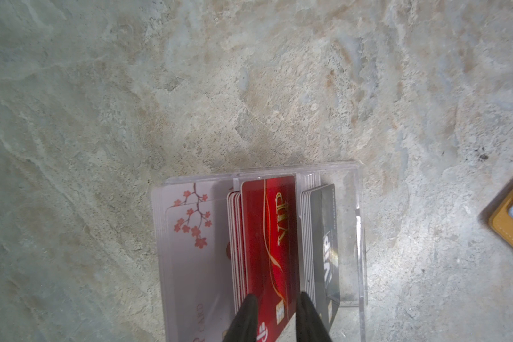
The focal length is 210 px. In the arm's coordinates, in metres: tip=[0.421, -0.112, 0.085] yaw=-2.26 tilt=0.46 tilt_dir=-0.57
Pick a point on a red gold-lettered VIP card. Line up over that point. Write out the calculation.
Red gold-lettered VIP card: pixel (269, 230)
Going straight down, the gripper lands at: (276, 275)
Offset right in the image ≈ -0.004 m
Offset up in the image ≈ 0.025 m
Image right, in the arm's axes = (cos(yaw), sin(yaw)) = (cos(-2.26), sin(-2.26)) = (-0.636, -0.772)
Image up, in the arm's axes = (-sin(yaw), cos(yaw)) = (0.772, -0.636)
Move = offset right × image right + offset up × image up = -0.004 × (-0.636, -0.772) + 0.025 × (0.772, -0.636) = (0.022, -0.013) m
Goal = tip + move = (0.421, -0.112) + (0.022, -0.013) = (0.443, -0.125) m
Length of the move = √(0.022² + (-0.013)²) = 0.026 m
Already lined up (within 0.02 m)? 0.026 ≥ 0.02, so no
